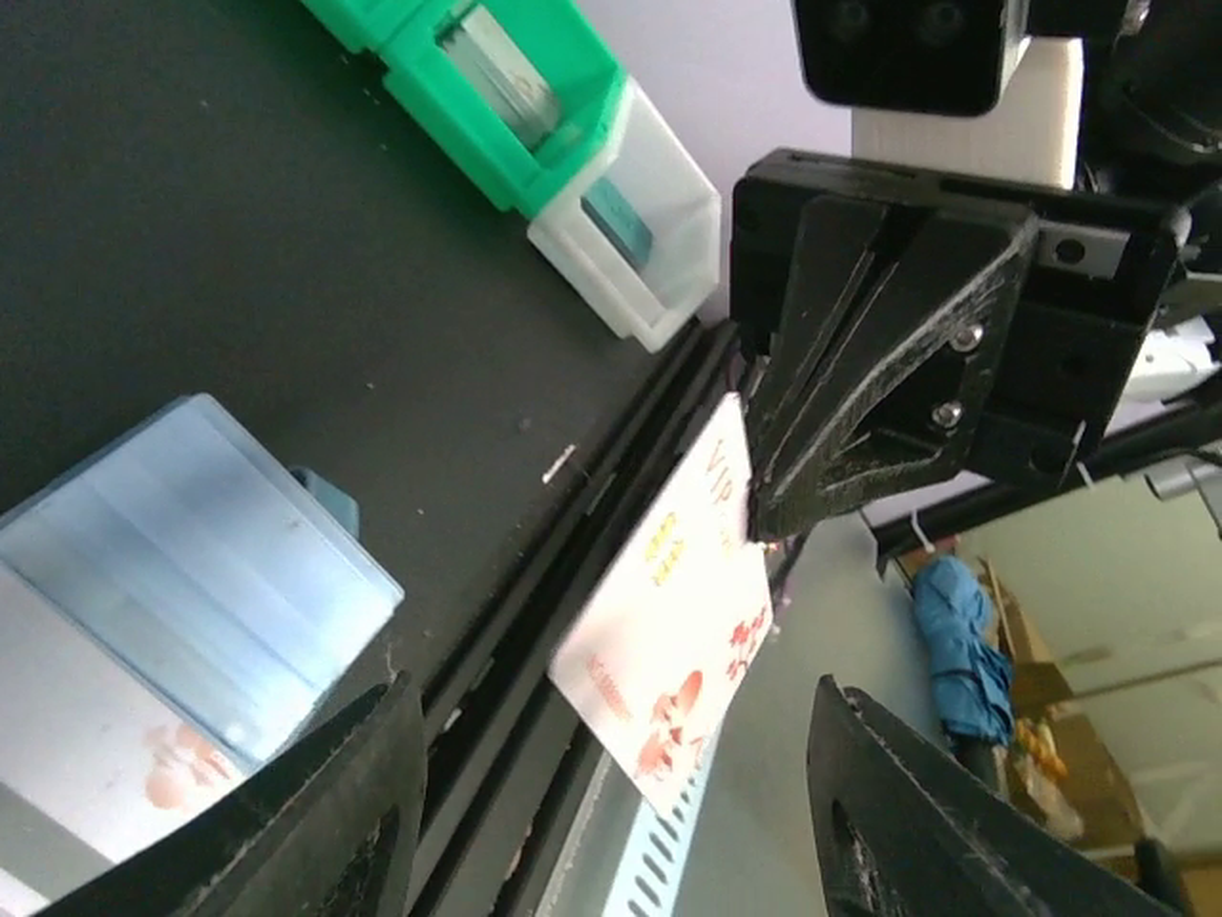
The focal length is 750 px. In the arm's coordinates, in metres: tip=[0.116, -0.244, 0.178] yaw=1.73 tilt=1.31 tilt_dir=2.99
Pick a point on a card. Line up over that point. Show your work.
Card: at (663, 640)
Spot straight below the gripper: (85, 904)
Gap right in the picture ≈ 0.020 m
Gap up in the picture ≈ 0.023 m
Picture right, in the arm's axes = (cos(yaw), sin(yaw)) = (cos(1.73), sin(1.73)) = (-0.159, 0.987)
Picture up, in the arm's axes = (-sin(yaw), cos(yaw)) = (-0.987, -0.159)
Move = gap right · picture right + gap up · picture up = 0.020 · (-0.159, 0.987) + 0.023 · (-0.987, -0.159) = (-0.026, 0.016) m
Target = tip + move = (0.116, -0.244) + (-0.026, 0.016) = (0.090, -0.228) m
Distance to move = √((-0.026)² + 0.016²) = 0.031 m
Lined up already (within 0.02 m)? 0.031 ≥ 0.02, so no
